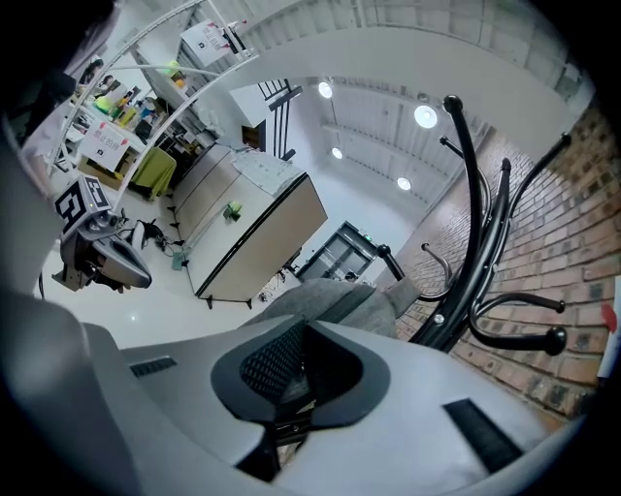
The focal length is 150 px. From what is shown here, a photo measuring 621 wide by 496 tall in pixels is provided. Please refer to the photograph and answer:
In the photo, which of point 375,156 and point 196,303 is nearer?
point 196,303

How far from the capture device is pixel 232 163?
1.854 metres

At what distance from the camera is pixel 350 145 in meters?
4.626

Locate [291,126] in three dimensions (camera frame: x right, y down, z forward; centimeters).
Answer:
(-52.5, -363.6, 365.5)

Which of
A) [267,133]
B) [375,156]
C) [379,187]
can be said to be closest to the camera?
[267,133]

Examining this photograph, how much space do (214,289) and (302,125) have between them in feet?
16.476

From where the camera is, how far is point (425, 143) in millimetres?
2701

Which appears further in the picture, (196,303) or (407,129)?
(407,129)

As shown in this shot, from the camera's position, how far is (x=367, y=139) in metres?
3.799

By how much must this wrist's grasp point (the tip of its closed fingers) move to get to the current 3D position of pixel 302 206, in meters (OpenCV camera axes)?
(-0.066, -0.483, 1.417)

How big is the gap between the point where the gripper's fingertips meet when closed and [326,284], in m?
0.041

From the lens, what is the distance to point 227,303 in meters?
1.660

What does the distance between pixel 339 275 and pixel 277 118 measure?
4.894 m

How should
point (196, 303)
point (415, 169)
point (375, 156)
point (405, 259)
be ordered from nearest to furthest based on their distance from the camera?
point (196, 303) → point (405, 259) → point (415, 169) → point (375, 156)

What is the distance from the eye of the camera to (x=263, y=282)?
6.313ft

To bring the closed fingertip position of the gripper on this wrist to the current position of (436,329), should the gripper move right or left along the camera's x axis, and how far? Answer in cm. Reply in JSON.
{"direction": "right", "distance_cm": 15.2}

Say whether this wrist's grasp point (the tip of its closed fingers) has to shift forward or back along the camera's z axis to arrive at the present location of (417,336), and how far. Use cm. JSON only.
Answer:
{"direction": "forward", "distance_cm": 3.7}

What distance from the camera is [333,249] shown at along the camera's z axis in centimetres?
509.5

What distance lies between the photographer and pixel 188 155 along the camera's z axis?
2.507 m

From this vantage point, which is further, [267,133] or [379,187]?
[379,187]

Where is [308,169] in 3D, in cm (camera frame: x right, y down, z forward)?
(-3.9, -306.1, 532.9)

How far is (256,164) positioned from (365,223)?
13.541 ft

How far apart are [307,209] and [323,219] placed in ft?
1.213

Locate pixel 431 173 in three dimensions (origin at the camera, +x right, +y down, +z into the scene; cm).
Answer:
(348.5, -209.4, 320.2)

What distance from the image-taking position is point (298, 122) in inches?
145.84

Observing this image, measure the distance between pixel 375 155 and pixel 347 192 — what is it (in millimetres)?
1630

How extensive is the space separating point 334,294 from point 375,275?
15.053 ft
